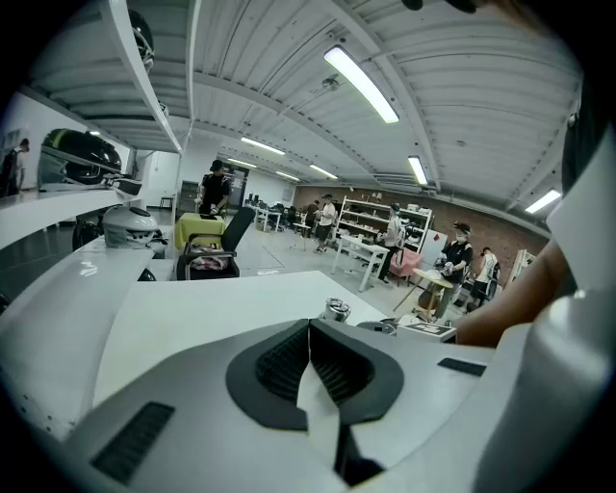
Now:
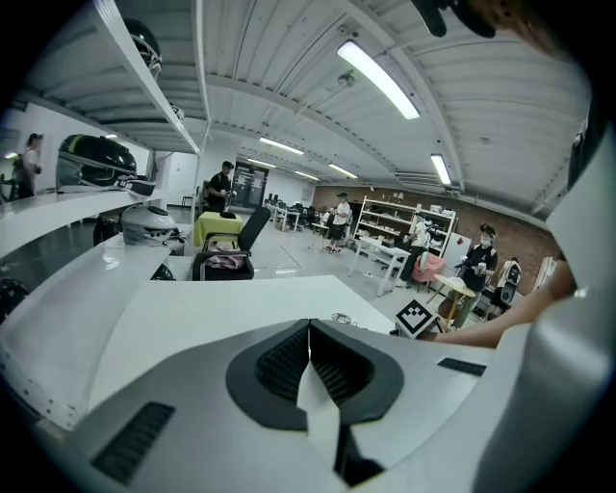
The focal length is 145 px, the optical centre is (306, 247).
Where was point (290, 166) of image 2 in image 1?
[270, 166]
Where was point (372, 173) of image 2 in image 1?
[351, 174]
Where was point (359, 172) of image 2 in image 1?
[339, 173]
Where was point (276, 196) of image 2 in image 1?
[257, 197]
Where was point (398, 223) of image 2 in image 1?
[377, 222]
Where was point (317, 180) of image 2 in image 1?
[297, 180]
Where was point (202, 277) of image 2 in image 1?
[188, 279]
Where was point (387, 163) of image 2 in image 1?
[366, 164]
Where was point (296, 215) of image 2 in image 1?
[278, 215]
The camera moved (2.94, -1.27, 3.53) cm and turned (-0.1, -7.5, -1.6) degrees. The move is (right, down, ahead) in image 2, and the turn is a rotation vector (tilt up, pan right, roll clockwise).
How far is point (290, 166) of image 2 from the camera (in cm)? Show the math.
Same point in image 1: (270, 166)
Lens distortion: too large to triangulate
Estimated depth: about 503.8 cm
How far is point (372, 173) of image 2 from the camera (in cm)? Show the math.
Same point in image 1: (351, 174)
Lens distortion: too large to triangulate
Estimated depth: about 432.5 cm
